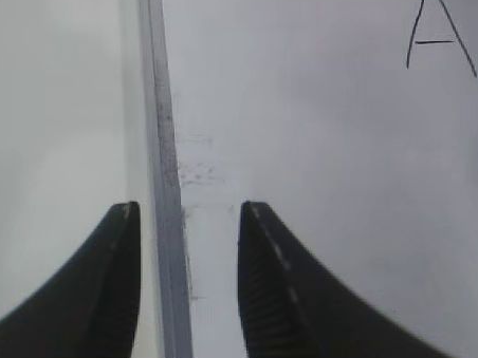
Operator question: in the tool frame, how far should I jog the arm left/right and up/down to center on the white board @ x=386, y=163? Move 13.7 centimeters to the right and 9.5 centimeters down.
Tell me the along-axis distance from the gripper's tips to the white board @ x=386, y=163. 22.0 centimeters along the approach axis.
